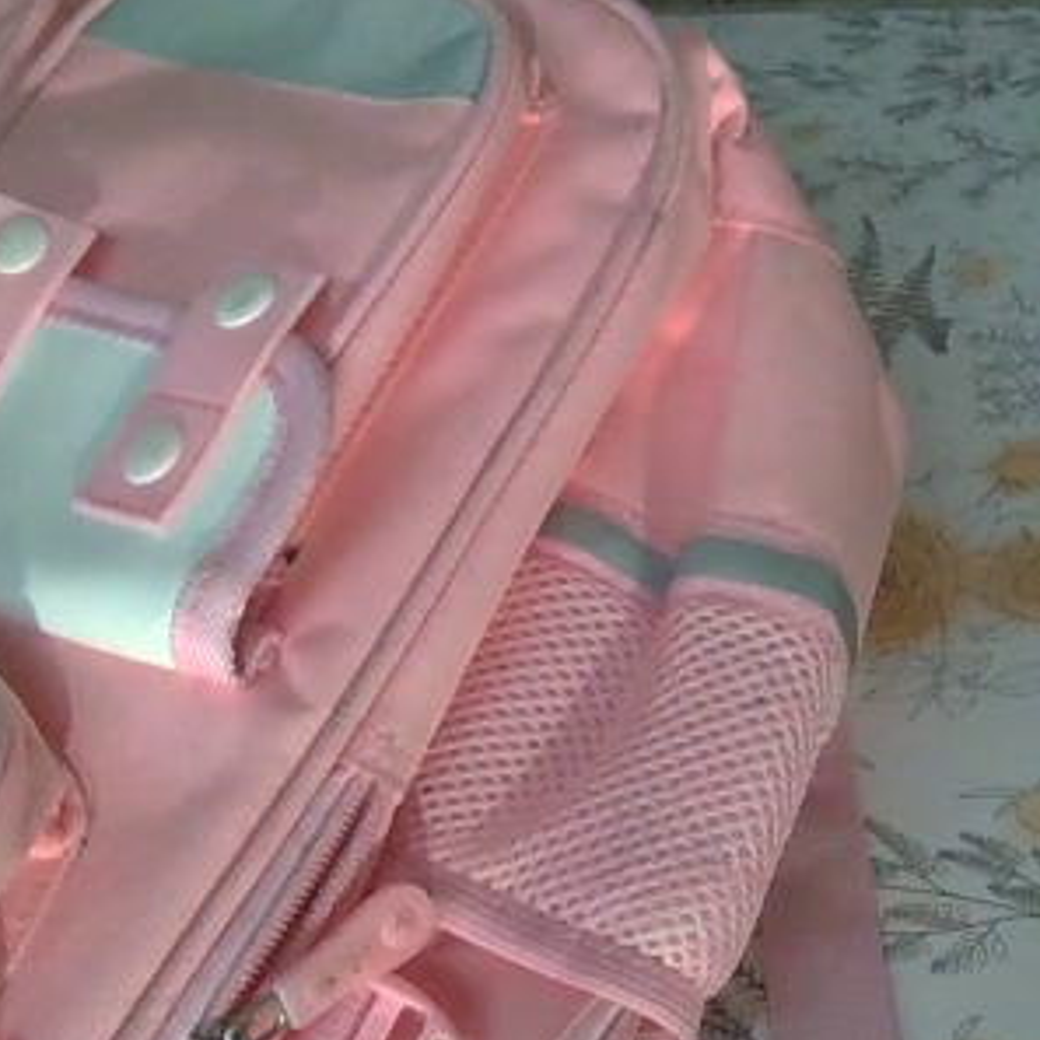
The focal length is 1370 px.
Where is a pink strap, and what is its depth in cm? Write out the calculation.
Location: (845, 1003)
Endpoints: (772, 1000), (890, 986)
Apparent span = sqrt((890 - 772)^2 + (1000 - 986)^2) = 119 px
True span ≈ 2.5 cm
Distance = focal length * true span / apparent span = 1370 * 2.5 / 119 = 28.8 cm
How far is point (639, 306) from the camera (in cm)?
27.1
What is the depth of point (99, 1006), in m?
0.210
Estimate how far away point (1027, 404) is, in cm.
37.5
